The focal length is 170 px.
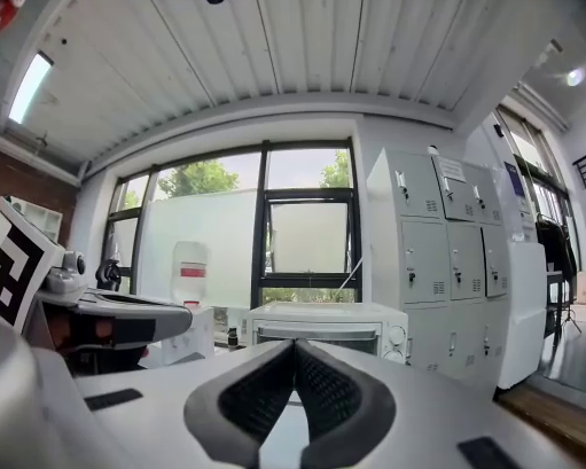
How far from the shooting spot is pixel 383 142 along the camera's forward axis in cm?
141.7

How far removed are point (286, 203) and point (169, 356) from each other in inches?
63.96

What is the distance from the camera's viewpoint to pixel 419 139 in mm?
1401

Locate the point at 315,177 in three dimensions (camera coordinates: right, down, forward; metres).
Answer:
(0.234, -0.597, 1.764)

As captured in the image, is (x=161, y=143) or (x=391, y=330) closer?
(x=391, y=330)

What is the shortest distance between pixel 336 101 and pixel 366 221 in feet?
3.97

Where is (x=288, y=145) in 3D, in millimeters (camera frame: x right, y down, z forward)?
(-54, -1007, 1864)

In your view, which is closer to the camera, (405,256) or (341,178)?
(405,256)

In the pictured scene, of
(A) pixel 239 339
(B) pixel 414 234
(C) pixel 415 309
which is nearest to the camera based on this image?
(C) pixel 415 309

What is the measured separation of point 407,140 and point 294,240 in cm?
149.5

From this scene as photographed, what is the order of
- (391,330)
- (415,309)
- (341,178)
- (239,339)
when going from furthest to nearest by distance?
(341,178), (239,339), (415,309), (391,330)

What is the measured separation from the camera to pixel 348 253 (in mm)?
1603

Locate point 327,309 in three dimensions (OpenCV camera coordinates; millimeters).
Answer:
(104, 225, 488)

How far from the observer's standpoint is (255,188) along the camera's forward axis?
1771 mm

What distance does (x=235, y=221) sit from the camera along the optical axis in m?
1.70

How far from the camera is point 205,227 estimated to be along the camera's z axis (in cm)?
172.5

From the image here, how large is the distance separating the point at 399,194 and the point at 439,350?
86.2 cm

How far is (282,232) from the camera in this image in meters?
1.73

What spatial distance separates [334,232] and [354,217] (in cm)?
25.0

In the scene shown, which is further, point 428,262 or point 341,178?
point 341,178

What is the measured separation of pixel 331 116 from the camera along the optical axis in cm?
154.3

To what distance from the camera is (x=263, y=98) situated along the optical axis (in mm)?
1562

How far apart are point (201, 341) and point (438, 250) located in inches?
60.52
